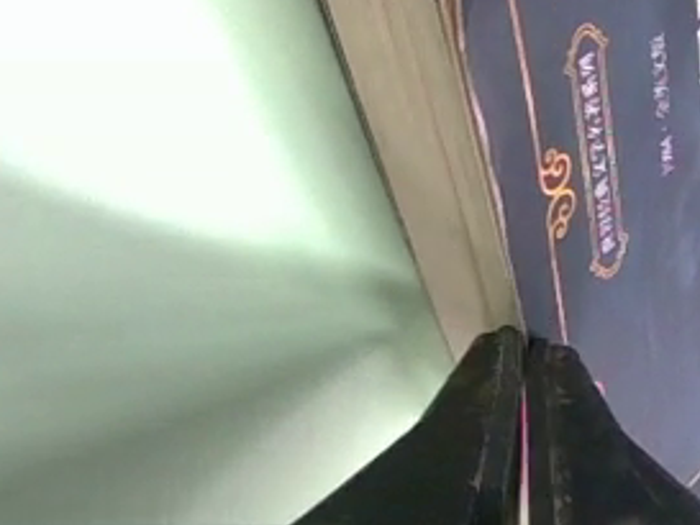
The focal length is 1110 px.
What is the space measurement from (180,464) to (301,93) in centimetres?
4.7

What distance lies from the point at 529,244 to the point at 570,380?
0.071ft

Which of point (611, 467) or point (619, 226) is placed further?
point (619, 226)

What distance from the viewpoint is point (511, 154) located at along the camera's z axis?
0.428ft

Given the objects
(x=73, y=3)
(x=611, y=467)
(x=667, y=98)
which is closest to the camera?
(x=611, y=467)

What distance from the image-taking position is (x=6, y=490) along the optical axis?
128 mm

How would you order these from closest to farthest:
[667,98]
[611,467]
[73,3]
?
[611,467] → [73,3] → [667,98]

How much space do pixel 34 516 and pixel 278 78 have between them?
0.187 ft

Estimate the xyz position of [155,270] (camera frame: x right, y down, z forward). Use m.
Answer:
(-0.021, 0.001, 0.132)

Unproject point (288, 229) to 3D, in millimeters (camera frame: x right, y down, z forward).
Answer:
(-7, -4, 141)

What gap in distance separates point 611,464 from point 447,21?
53mm

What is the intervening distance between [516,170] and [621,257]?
0.025 metres

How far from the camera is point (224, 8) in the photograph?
0.430ft

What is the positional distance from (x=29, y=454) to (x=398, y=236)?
5.3cm

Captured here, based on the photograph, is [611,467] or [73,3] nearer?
[611,467]

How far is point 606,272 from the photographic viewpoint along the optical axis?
0.480 feet

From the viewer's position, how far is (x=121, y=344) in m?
0.132

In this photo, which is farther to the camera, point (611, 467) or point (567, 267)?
point (567, 267)

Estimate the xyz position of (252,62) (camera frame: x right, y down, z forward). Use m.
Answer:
(-0.011, -0.024, 0.134)

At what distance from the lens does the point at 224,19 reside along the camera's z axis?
0.131 meters

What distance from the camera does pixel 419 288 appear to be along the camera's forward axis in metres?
0.156

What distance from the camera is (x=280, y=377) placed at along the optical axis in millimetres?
145

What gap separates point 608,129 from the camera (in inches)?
5.47
